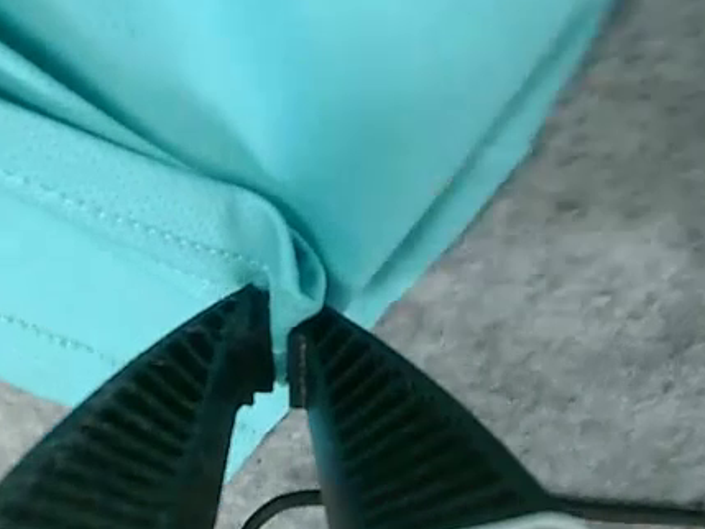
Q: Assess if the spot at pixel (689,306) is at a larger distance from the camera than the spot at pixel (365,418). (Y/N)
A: Y.
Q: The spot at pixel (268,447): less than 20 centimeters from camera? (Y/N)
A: Y.
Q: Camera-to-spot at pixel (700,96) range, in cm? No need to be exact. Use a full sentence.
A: The distance from the camera to the spot at pixel (700,96) comes out to 11 centimeters.
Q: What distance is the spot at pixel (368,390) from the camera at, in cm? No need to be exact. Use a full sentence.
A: Seen from the camera, the spot at pixel (368,390) lies at a depth of 11 centimeters.
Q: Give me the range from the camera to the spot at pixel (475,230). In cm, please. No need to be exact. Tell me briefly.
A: The depth at the spot at pixel (475,230) is 13 centimeters.
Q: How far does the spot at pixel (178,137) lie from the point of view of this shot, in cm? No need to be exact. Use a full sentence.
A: The spot at pixel (178,137) has a depth from the camera of 13 centimeters.
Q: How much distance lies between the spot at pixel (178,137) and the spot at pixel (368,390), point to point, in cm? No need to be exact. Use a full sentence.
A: The spot at pixel (178,137) and the spot at pixel (368,390) are 5 centimeters apart.
